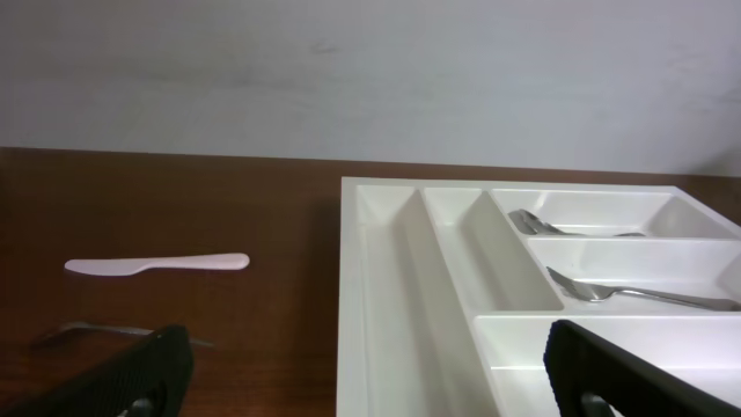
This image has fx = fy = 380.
Determine the left-right offset of the thin metal utensil at pixel (541, 226) from the fingertips. Tell me briefly.
20.4 centimeters right, more or less.

sideways move needed to align with the fork at pixel (587, 291)? Reply in plain English.
21.4 centimeters right to line up with the fork at pixel (587, 291).

Distance from the end of the fingers to the metal handle at pixel (721, 302), please. Answer in a sentence.
It measures 44.7 centimeters.

if the hand moves 44 centimeters straight ahead, does it still fall short of the fork at pixel (587, 291)
(yes/no)
No

Along the approach direction, how far is the thin metal utensil at pixel (541, 226) past the fingertips? Tell me briefly.
Estimated 32.6 centimeters.

